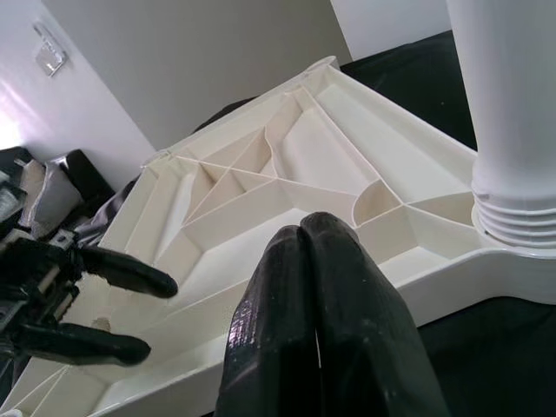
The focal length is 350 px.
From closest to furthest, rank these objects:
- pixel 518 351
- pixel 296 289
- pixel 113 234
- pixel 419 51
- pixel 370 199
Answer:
pixel 296 289, pixel 518 351, pixel 370 199, pixel 113 234, pixel 419 51

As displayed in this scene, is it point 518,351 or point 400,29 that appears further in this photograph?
point 400,29

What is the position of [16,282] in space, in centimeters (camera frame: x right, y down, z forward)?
(-14.3, 4.3, 19.1)

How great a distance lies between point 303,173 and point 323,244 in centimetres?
23.2

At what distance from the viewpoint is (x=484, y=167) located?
143mm

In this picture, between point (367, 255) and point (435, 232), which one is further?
point (435, 232)

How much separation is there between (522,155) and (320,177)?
0.550 feet

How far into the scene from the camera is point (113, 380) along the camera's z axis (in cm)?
22.5

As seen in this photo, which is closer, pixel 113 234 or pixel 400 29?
pixel 113 234

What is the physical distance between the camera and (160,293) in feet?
0.759

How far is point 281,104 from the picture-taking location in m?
0.425

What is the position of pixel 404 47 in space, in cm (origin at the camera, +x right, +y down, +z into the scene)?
(17.7, -22.1, 49.6)

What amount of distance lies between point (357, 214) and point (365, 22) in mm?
406

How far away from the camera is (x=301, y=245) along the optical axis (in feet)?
0.255

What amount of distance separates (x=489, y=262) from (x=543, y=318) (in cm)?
3.0

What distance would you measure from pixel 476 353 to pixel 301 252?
0.382 feet

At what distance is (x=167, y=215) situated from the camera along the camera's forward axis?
367mm

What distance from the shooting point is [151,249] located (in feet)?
1.072

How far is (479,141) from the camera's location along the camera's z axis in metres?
0.139

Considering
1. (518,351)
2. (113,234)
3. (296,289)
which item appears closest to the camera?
(296,289)

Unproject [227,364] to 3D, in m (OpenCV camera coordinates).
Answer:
(-0.009, 0.029, 0.063)

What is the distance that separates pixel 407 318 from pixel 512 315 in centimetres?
11.5

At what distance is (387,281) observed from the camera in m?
0.069
